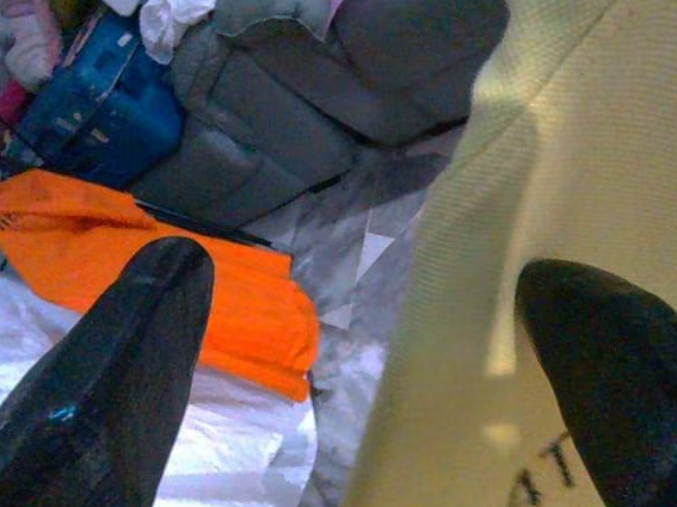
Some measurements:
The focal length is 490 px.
Is the surface at x=374, y=243 out past 0.75 m from the camera? Write 1 for yes and 0 for no. -> 1
Which of the surface at x=572, y=354 and the surface at x=129, y=65 is the camera farther from? -> The surface at x=129, y=65.
i need the depth for the surface at x=23, y=272
No need to be exact. -> 0.59 m.
Is the surface at x=422, y=107 or the surface at x=375, y=476 the nearer one? -> The surface at x=375, y=476.
So how far is the surface at x=572, y=354 from the surface at x=129, y=65? No need to be exact. -> 1.11 m.
